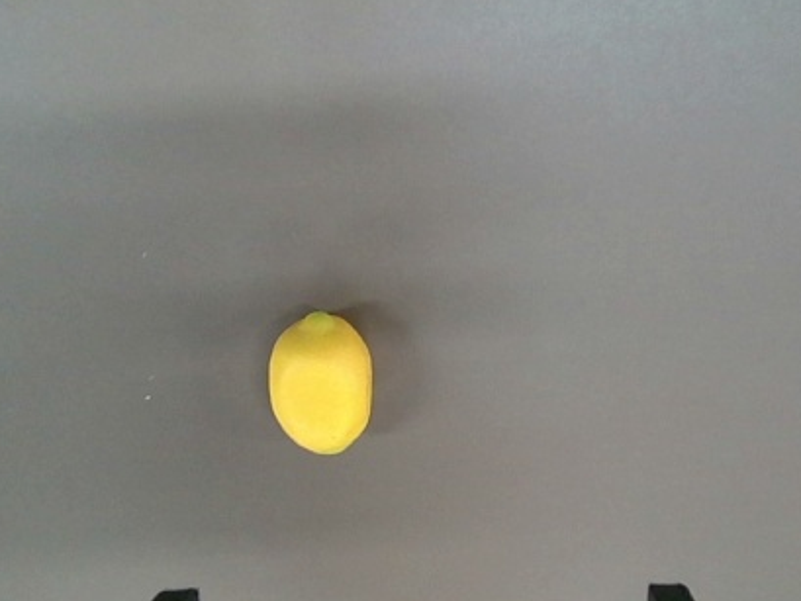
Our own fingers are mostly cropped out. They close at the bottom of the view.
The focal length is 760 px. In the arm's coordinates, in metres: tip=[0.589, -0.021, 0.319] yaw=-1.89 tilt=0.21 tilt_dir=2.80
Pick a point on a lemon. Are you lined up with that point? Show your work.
Lemon: at (320, 382)
Where the gripper would land: (453, 253)
Gap right in the picture ≈ -0.080 m
Gap up in the picture ≈ -0.065 m
Picture right, in the arm's axes = (cos(yaw), sin(yaw)) = (cos(-1.89), sin(-1.89)) = (-0.314, -0.949)
Picture up, in the arm's axes = (-sin(yaw), cos(yaw)) = (0.949, -0.314)
Move = gap right * picture right + gap up * picture up = -0.080 * (-0.314, -0.949) + (-0.065) * (0.949, -0.314) = (-0.037, 0.096) m
Goal = tip + move = (0.589, -0.021) + (-0.037, 0.096) = (0.552, 0.075) m
Length of the move = sqrt((-0.037)^2 + 0.096^2) = 0.103 m
Lined up (within 0.02 m)? 0.103 >= 0.02, so no
